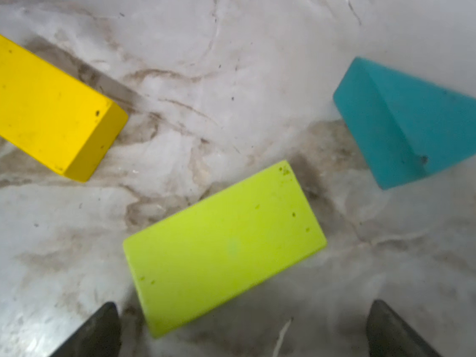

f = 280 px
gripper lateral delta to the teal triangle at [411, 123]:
Right 0.050 m.
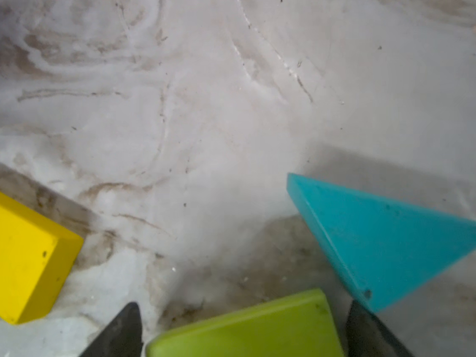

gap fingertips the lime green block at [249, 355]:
0.013 m.
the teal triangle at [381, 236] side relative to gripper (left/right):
Right.
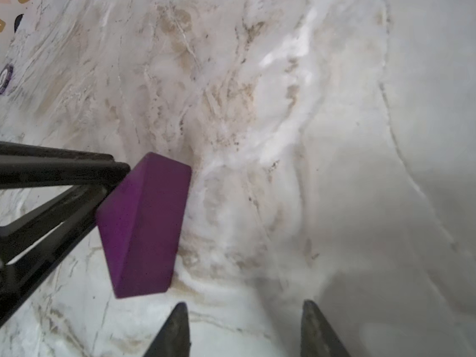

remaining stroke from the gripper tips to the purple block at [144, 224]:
0.036 m.
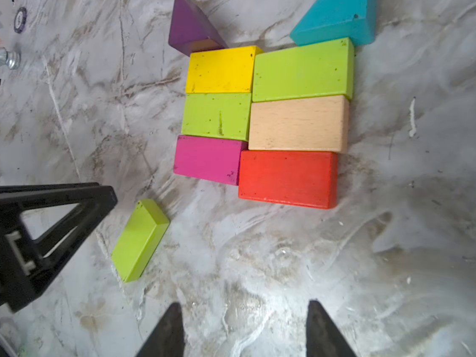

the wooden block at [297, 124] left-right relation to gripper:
Right.
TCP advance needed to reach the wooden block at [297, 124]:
0.095 m.
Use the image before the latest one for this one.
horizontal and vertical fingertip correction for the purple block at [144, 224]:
Left 0.045 m / up 0.007 m.
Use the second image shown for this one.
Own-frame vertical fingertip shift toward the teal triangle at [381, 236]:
Up.
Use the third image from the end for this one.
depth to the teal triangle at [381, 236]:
0.077 m.
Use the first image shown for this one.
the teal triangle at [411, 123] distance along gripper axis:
0.019 m.
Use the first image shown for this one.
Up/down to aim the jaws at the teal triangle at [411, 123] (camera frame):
Up.
